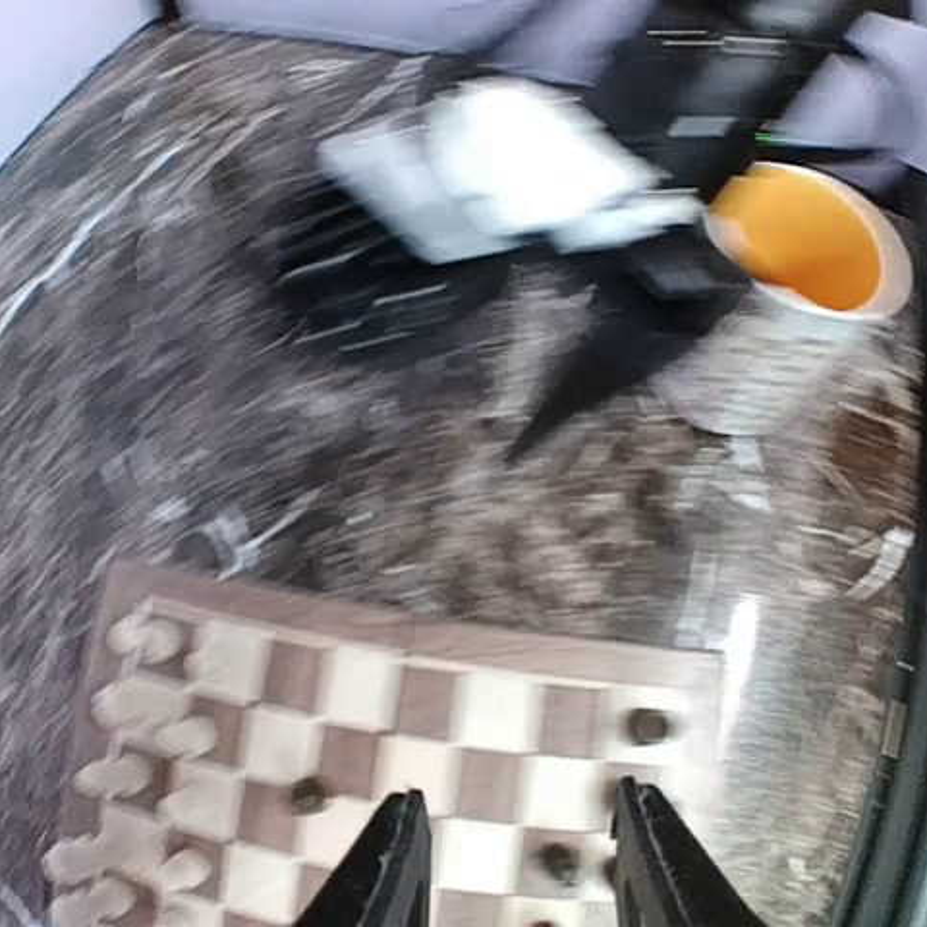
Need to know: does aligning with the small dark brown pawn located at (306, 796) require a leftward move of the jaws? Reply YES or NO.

YES

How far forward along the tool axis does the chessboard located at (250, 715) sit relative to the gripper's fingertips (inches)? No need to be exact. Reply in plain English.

Looking down the gripper's axis, the fingertips are behind the chessboard located at (250, 715) by 5 in.

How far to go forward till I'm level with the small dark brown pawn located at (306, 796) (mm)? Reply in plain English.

For the fingertips to be even with the small dark brown pawn located at (306, 796), the arm must advance 101 mm.

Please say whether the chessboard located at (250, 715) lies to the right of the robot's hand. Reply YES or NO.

NO

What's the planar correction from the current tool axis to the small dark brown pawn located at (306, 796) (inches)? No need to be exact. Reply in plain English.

Aligning the claw with the small dark brown pawn located at (306, 796) in the end effector's frame takes 3 in left and 5 in down.

